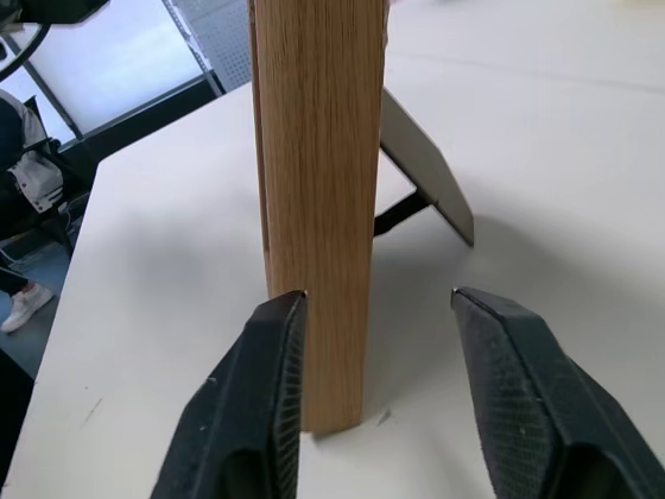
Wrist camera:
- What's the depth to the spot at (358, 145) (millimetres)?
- 121 mm
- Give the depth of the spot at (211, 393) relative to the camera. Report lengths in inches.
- 2.5 in
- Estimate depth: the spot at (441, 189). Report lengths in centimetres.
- 20.5 cm
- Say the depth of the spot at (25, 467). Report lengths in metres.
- 0.237 m
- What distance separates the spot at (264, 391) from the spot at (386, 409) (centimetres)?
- 11.9 cm
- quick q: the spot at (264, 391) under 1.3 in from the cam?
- no
